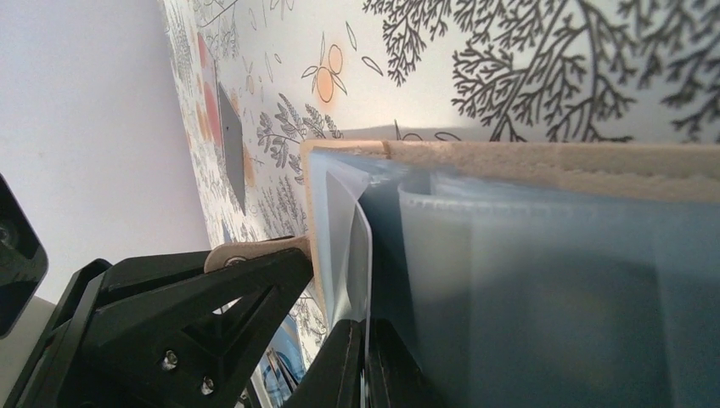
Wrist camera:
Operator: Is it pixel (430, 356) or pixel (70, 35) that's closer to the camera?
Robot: pixel (430, 356)
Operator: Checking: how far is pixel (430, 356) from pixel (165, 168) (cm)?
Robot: 61.8 cm
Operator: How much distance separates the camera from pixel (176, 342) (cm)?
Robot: 13.9 cm
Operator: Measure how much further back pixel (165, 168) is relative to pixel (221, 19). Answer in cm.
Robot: 38.6 cm
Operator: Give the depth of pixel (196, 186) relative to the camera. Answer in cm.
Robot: 62.3 cm
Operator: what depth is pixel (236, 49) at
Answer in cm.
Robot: 19.4 cm
